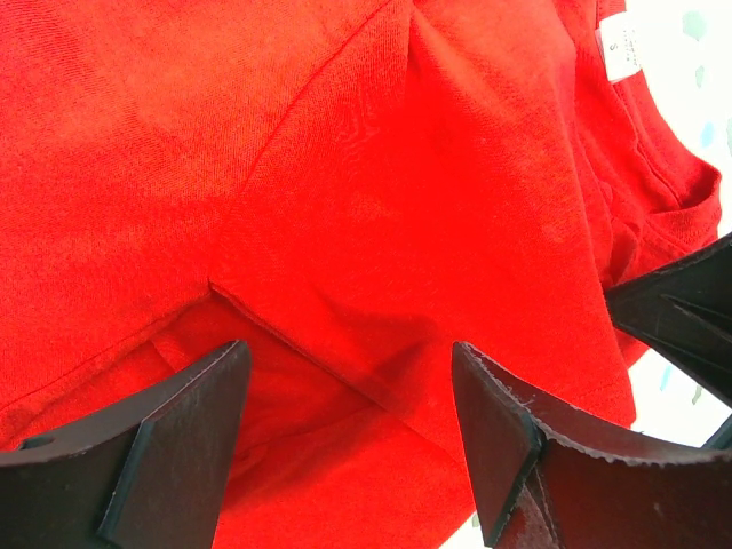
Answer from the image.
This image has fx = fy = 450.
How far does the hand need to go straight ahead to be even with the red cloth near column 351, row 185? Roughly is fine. 4 cm.
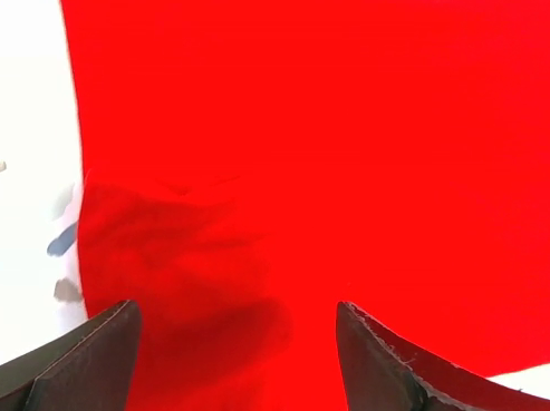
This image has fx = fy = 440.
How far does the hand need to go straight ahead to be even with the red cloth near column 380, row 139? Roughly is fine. 8 cm.
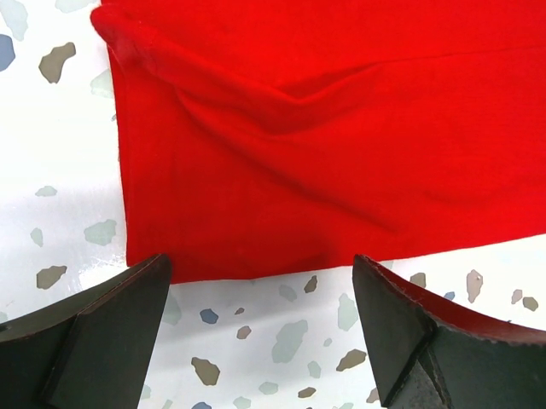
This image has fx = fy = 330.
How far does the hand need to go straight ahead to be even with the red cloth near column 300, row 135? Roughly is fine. 5 cm.
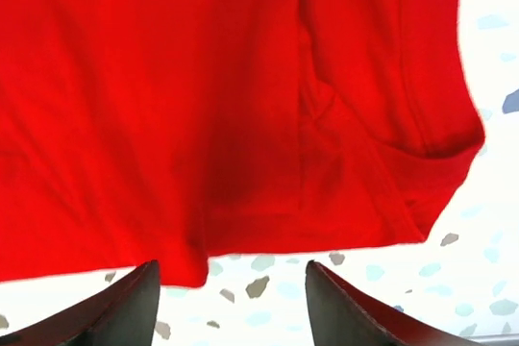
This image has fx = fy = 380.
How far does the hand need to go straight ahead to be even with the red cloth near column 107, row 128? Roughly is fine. 7 cm.
